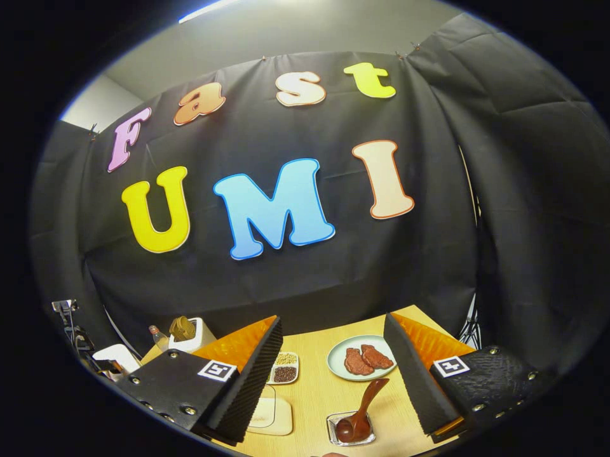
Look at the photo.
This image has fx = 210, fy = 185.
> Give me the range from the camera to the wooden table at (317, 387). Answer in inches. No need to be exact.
14 in.
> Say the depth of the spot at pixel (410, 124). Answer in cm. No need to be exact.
62 cm.
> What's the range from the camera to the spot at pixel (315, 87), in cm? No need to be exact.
63 cm.
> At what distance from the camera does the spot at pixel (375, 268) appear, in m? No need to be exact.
0.62 m.
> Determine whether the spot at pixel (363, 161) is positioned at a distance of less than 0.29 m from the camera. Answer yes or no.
No.
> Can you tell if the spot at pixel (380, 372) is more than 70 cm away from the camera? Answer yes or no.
No.
